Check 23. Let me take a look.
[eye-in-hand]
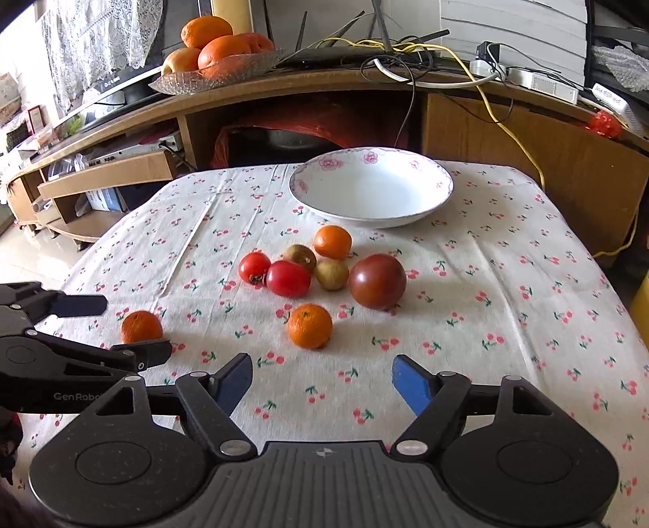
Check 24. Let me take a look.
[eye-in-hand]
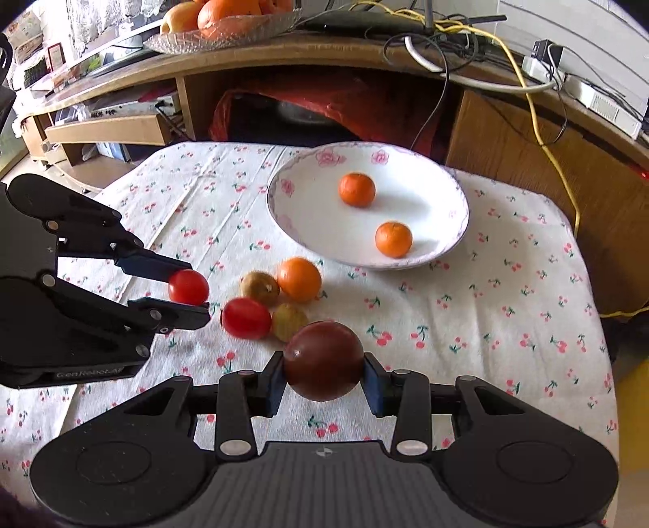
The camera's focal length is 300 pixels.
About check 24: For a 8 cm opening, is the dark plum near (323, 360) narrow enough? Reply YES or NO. YES
